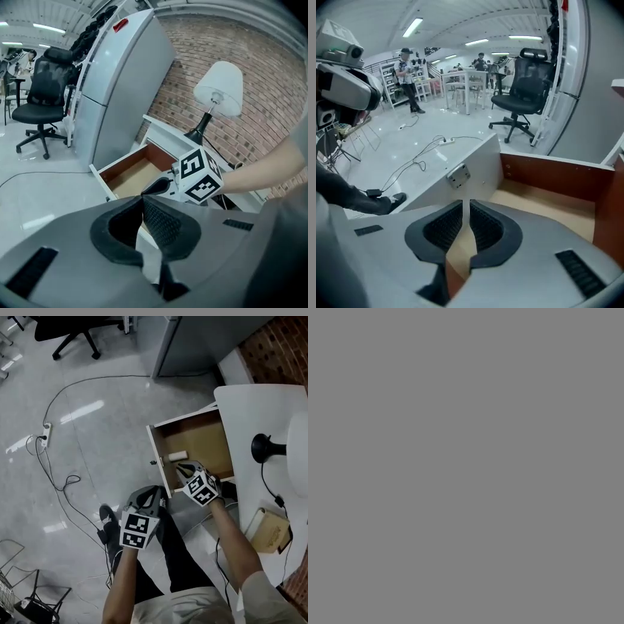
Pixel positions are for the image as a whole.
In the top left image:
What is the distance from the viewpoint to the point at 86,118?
0.609 metres

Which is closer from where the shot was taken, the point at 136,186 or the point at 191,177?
the point at 191,177

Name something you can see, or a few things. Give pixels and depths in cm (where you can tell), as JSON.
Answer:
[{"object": "office chair", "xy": [38, 96]}, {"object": "drawer", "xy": [126, 174], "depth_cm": 41.8}, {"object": "grey cabinet", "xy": [120, 78], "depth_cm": 47.6}]

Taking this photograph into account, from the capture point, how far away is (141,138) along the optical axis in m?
1.116

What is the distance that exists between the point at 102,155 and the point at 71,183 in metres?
0.381

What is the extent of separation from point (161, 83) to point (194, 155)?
980 millimetres

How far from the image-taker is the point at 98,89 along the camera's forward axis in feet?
1.617

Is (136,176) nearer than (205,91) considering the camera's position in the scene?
No

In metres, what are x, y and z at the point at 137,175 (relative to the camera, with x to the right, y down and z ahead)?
(-0.080, 0.106, 0.436)

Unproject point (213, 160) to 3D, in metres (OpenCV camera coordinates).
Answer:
(0.124, 0.013, 0.178)

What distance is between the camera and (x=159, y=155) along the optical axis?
471 mm

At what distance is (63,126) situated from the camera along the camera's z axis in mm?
1054

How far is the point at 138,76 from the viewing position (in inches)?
22.39

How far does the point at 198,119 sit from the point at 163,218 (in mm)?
916

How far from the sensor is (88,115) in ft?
1.930

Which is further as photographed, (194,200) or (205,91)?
(205,91)

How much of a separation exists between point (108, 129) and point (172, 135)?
21.80 inches

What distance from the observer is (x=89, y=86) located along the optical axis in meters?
0.548
